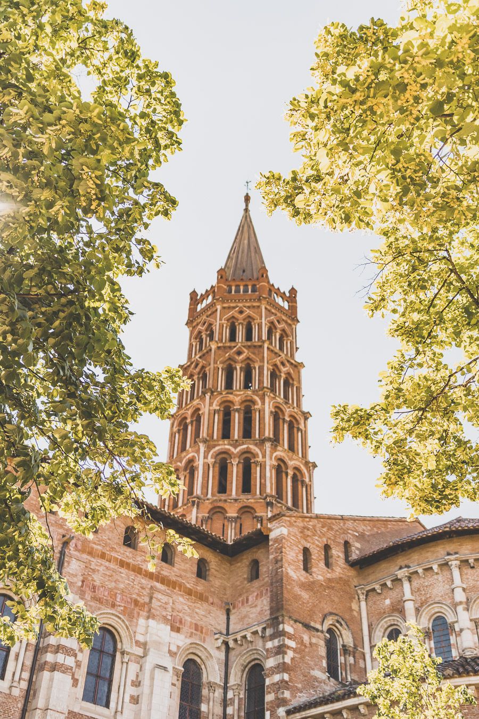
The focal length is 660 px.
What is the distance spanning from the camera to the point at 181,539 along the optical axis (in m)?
9.52

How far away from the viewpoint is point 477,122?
613cm

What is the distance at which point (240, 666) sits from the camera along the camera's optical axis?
22.1 meters

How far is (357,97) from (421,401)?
202 inches

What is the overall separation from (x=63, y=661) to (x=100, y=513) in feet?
36.4

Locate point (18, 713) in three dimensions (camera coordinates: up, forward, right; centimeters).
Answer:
(-904, 1684, -564)

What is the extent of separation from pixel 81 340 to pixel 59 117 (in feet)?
7.52

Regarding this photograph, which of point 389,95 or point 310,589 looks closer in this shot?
point 389,95

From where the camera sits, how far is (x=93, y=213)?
723cm

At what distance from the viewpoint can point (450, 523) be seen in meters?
22.6

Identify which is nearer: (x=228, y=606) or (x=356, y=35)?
(x=356, y=35)

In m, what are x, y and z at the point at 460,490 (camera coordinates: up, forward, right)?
(-2.04, 10.32, 3.46)

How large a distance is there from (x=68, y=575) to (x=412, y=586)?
11253 millimetres

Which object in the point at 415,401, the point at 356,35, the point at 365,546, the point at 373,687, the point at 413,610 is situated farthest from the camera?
the point at 365,546

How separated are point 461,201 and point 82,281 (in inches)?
179

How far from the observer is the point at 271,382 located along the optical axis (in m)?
44.2

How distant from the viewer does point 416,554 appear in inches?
893

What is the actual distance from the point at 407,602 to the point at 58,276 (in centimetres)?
1864

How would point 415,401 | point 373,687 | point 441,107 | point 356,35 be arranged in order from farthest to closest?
point 373,687
point 415,401
point 356,35
point 441,107

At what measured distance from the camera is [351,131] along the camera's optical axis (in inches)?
291

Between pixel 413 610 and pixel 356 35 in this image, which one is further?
pixel 413 610

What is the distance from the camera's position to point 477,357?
9.83 m

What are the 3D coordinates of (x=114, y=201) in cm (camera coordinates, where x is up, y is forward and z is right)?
(180, 752, -142)
